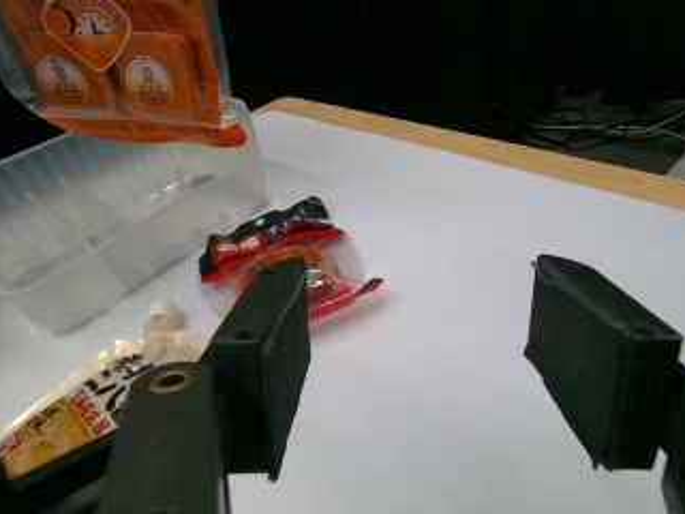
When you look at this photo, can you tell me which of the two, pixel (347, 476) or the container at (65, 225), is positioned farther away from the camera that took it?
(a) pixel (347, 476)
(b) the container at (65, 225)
(b)
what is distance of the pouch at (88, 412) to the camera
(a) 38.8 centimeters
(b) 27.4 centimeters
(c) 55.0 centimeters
(b)
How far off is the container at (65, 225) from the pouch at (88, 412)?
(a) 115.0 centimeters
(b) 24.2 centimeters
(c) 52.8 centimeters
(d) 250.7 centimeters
(b)
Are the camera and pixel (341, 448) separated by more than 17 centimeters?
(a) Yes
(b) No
(a)
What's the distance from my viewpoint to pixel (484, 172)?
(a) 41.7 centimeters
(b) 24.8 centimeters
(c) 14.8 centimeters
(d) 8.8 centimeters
(a)
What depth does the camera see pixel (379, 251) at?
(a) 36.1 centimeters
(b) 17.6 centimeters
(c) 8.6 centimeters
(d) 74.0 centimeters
(a)
